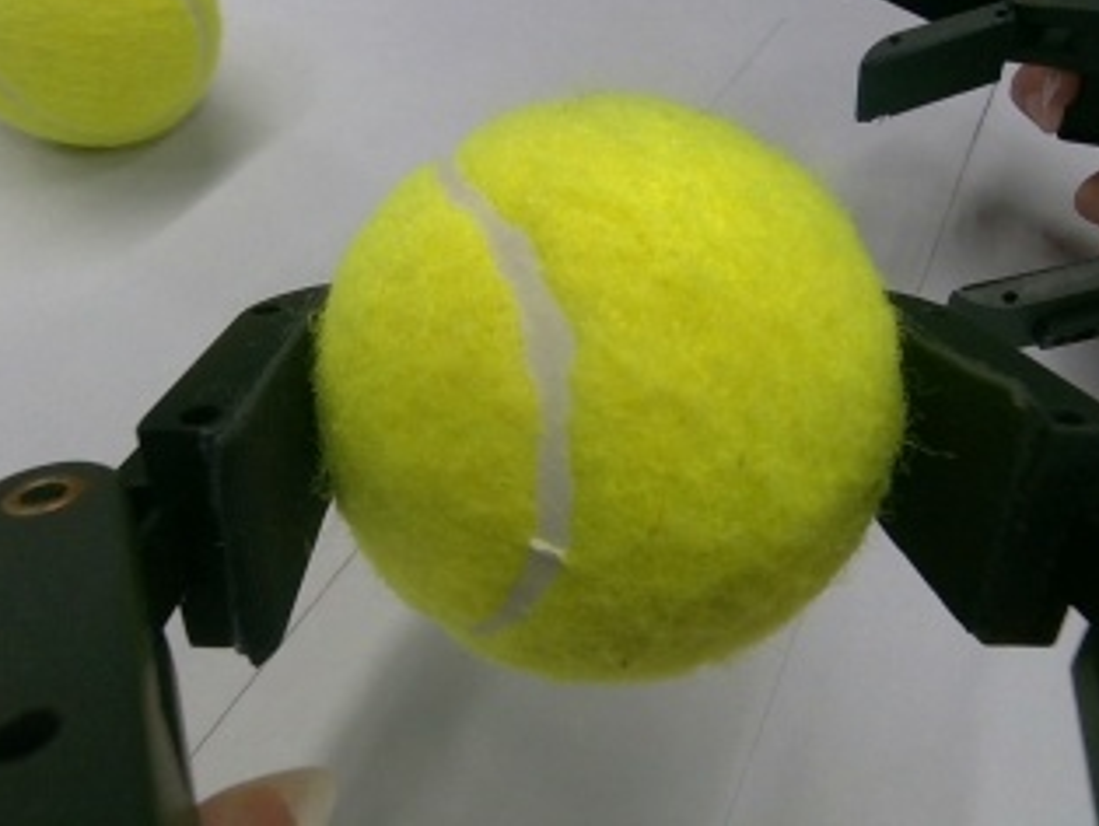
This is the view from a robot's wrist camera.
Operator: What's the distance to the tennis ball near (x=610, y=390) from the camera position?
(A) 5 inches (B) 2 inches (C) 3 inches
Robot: (C) 3 inches
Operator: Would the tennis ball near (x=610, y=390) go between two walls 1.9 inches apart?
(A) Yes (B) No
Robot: (B) No
